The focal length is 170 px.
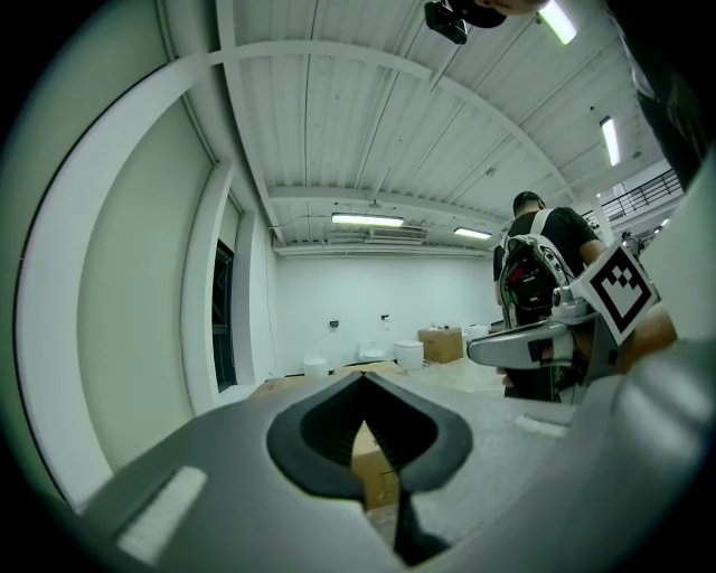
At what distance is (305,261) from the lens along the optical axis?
10.686ft

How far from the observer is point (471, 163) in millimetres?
1674

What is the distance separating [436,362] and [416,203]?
2.77 m

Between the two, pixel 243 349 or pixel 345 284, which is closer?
pixel 243 349

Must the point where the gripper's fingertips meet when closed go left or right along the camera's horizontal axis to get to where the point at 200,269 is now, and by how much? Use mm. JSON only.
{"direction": "left", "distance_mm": 1086}

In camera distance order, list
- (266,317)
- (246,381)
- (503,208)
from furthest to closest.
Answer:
(503,208) > (266,317) > (246,381)

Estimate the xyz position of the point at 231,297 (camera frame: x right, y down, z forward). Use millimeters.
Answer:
(-1403, 108, 1617)

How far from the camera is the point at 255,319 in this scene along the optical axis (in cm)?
178.5

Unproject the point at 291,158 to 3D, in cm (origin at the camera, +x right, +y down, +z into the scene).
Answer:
(-73.6, -142.8, 153.5)

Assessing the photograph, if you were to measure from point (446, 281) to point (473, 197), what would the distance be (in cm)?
209.9

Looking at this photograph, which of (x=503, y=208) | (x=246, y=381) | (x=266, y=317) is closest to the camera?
(x=246, y=381)

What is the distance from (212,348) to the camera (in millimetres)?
902

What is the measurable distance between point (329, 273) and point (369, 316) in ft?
3.80

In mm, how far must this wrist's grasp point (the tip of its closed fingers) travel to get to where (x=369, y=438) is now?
869

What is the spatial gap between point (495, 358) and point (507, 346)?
0.02 metres

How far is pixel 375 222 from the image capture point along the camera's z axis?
7.908ft

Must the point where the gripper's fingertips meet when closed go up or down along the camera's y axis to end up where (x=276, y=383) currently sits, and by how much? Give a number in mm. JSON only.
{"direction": "down", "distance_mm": 782}

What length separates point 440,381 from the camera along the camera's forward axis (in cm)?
207.1

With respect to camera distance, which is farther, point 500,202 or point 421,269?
point 421,269

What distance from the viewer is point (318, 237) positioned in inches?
129.83

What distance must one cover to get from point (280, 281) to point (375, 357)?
2185 millimetres

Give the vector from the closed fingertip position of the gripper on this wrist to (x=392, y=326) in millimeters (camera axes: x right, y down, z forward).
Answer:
(681, 736, 3240)

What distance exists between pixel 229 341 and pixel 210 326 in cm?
74.8

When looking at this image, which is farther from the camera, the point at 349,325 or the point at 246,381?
the point at 349,325

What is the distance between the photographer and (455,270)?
4.05m

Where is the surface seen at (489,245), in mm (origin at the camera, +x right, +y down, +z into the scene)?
(3725, -1187, 4038)

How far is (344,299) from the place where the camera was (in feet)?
10.71
